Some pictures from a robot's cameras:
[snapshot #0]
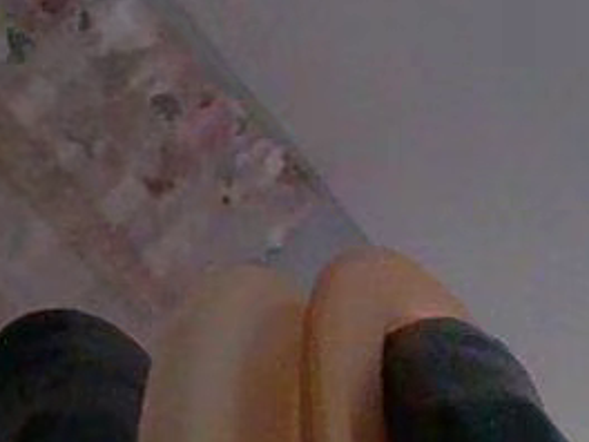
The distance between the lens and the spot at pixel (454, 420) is 0.07 metres.
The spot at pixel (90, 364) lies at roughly 0.08 metres from the camera.
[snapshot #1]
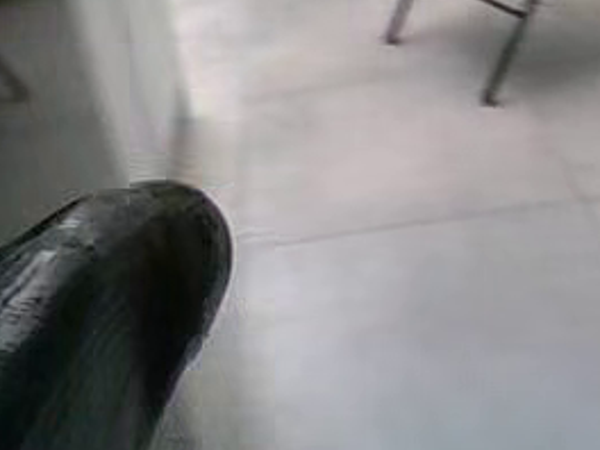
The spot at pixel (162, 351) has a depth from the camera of 0.09 metres.
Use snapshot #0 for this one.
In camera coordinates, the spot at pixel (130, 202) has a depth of 0.70 metres.
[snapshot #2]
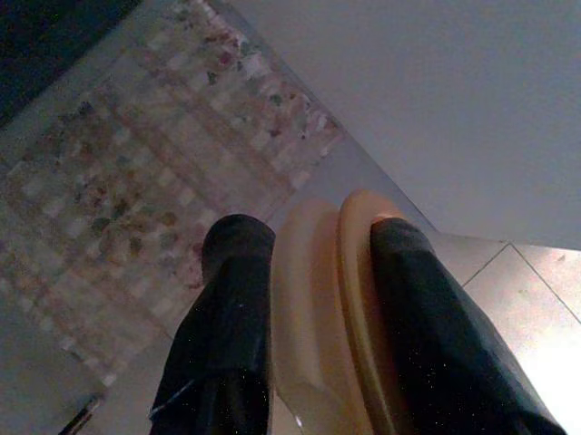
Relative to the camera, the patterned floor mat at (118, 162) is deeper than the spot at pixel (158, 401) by 0.61 metres.
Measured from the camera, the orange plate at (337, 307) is 0.07 metres away.
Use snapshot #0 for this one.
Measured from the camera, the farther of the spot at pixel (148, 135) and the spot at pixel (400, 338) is the spot at pixel (148, 135).
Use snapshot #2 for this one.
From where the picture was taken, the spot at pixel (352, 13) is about 0.35 metres away.
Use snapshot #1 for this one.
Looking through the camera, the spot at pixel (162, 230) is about 0.09 metres away.
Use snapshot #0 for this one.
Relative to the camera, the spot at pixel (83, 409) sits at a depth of 0.07 metres.
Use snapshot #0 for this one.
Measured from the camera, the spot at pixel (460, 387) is 0.07 metres away.
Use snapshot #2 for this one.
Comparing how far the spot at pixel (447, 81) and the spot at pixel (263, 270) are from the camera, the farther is the spot at pixel (447, 81).
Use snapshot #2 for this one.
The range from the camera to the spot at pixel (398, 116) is 0.45 metres.
